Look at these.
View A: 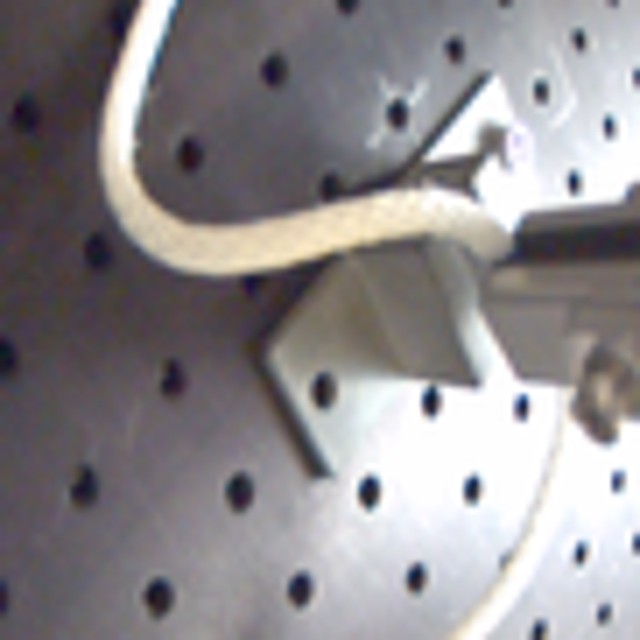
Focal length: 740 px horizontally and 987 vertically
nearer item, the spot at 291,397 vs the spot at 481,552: the spot at 291,397
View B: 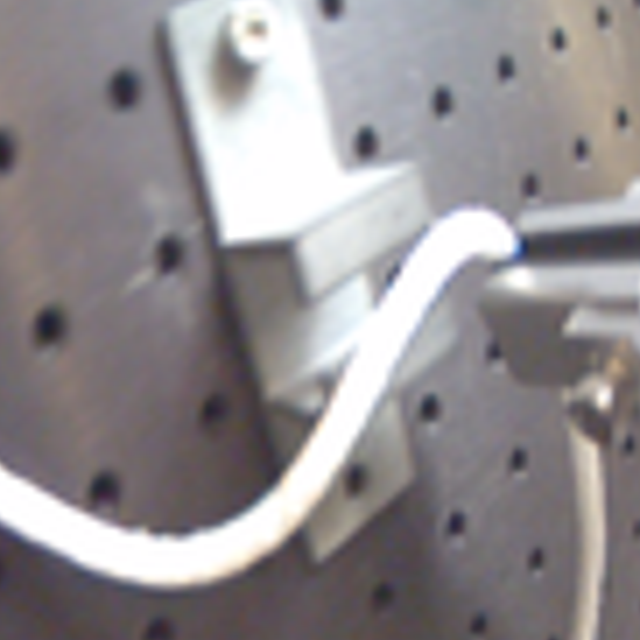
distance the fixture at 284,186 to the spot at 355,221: 0.025 meters
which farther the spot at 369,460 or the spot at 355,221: the spot at 369,460
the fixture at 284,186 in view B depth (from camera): 0.144 meters
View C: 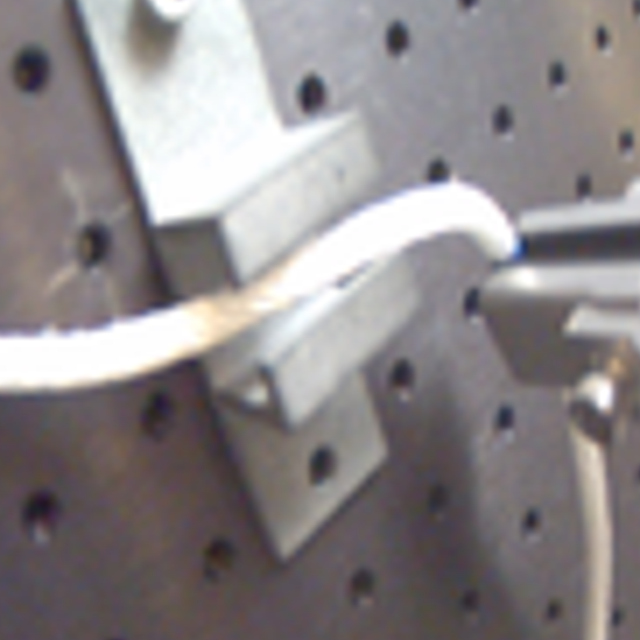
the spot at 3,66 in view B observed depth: 0.116 meters
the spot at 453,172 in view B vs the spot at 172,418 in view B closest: the spot at 172,418 in view B
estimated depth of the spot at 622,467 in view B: 0.220 meters
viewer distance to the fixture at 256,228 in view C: 0.105 meters
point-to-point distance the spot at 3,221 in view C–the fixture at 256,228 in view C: 0.042 meters
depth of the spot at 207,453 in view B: 0.140 meters
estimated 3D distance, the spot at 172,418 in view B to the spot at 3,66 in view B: 0.057 meters
